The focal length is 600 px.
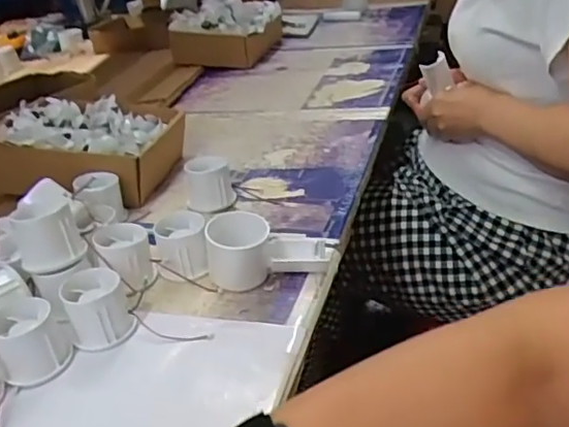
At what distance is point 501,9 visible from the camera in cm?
70.2

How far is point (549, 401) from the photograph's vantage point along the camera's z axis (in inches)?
12.11

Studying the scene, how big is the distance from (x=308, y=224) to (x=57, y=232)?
0.848 feet

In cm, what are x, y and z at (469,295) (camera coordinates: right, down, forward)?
(24.8, 11.0, 79.5)

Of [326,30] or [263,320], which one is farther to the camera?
[326,30]

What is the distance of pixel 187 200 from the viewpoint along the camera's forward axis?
725mm

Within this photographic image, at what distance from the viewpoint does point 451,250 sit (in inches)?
31.37

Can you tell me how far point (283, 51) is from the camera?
1.264 metres

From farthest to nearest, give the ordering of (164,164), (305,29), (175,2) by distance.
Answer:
(175,2) → (305,29) → (164,164)

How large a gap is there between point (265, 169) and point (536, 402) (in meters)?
0.532

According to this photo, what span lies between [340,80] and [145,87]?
537 millimetres

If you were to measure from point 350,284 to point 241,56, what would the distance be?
53.3cm

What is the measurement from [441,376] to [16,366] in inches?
13.69

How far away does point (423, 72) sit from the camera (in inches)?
31.90

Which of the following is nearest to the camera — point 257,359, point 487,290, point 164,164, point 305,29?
point 257,359

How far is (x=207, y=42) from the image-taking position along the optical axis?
116.8cm

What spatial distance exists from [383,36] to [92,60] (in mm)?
687

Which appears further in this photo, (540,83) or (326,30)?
(326,30)

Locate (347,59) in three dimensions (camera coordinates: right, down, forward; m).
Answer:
(0.125, -0.305, 1.183)

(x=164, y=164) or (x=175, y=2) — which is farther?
(x=175, y=2)

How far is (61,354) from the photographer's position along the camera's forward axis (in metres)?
0.496

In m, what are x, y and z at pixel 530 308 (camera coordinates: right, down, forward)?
(0.133, 0.052, 0.320)

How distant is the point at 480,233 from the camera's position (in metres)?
0.782
